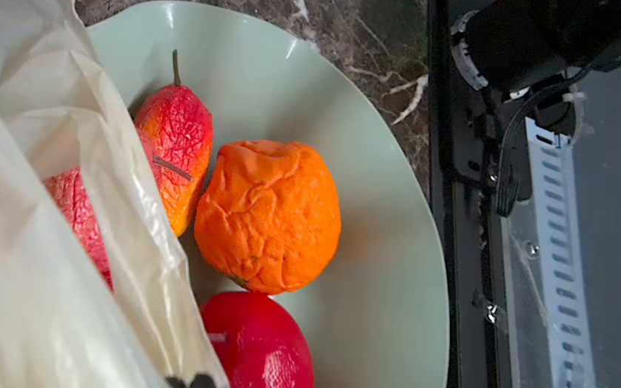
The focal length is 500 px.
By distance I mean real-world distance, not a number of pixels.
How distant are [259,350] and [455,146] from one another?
8.72 inches

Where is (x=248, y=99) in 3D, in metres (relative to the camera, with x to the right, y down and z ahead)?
(-0.034, -0.047, 0.263)

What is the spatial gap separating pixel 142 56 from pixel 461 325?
0.818 feet

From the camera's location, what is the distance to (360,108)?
0.263 m

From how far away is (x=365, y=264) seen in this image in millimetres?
273

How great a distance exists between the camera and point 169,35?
0.740ft

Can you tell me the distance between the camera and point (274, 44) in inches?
9.86

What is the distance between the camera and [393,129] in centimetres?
36.5

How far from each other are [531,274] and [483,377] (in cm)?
7.9

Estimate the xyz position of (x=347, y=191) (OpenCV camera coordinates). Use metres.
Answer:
(0.016, -0.003, 0.273)

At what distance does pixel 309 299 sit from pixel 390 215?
0.193 ft

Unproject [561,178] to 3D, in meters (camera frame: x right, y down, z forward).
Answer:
(0.182, -0.015, 0.439)

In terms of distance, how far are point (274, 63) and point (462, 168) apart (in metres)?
0.174

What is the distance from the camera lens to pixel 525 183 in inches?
15.97

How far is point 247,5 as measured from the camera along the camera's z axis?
1.057 feet

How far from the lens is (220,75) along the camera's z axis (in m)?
0.249

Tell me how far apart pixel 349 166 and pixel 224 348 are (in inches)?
4.27

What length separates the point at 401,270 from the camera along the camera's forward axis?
26.8cm
